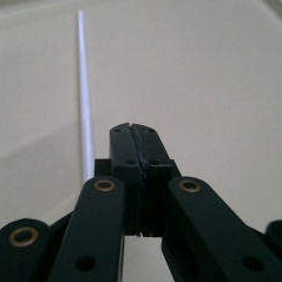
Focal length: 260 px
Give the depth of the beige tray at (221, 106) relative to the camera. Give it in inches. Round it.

~8 inches

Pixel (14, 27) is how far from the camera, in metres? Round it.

~0.14 metres

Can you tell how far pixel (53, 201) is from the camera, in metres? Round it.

~0.11 metres

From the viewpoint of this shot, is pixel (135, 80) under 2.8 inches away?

no

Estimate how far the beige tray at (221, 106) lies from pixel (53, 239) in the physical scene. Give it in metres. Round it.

~0.16 metres

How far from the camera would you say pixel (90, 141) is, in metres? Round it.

~0.13 metres

